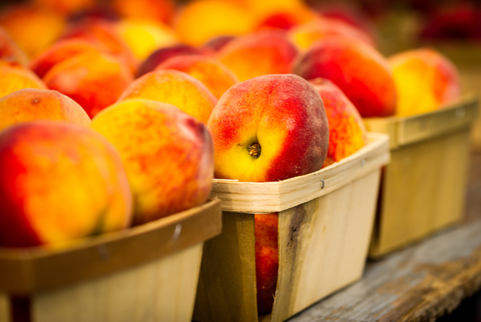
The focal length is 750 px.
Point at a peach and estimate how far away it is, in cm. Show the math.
Position in the image: (160, 156)
Edge pixels: (123, 101), (192, 207)
Apparent span = √((192 − 123)² + (207 − 101)²) = 126 px
Real span ≈ 6.7 cm
Depth = focal length × real span ÷ apparent span = 750 × 6.7 ÷ 126 = 39.9 cm
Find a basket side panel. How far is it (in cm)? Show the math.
Position in the image: (422, 190)
Edge pixels: (379, 255), (463, 130)
Apparent span = √((463 − 379)² + (255 − 130)²) = 151 px
Real span ≈ 13.0 cm
Depth = focal length × real span ÷ apparent span = 750 × 13.0 ÷ 151 = 64.6 cm
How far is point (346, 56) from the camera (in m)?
0.608
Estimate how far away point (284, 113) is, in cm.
45.5
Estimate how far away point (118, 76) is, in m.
0.553
